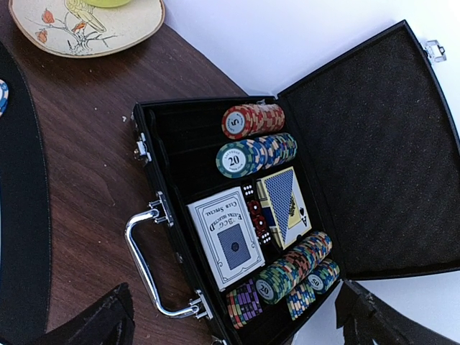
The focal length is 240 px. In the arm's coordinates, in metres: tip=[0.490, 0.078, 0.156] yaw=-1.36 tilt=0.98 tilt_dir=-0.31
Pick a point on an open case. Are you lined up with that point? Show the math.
Open case: pixel (374, 144)
Spot straight below the gripper: (147, 279)
Gap right in the picture ≈ 0.211 m
Gap up in the picture ≈ 0.143 m
Picture right, in the arm's axes = (cos(yaw), sin(yaw)) = (cos(-1.36), sin(-1.36)) = (0.209, -0.978)
Picture up, in the arm's axes = (-sin(yaw), cos(yaw)) = (0.978, 0.209)
Move = gap right × picture right + gap up × picture up = 0.211 × (0.209, -0.978) + 0.143 × (0.978, 0.209) = (0.184, -0.176) m
Goal = tip + move = (0.490, 0.078) + (0.184, -0.176) = (0.674, -0.098) m
Length of the move = √(0.184² + (-0.176)²) = 0.255 m
Lined up (within 0.02 m)? 0.255 ≥ 0.02, so no
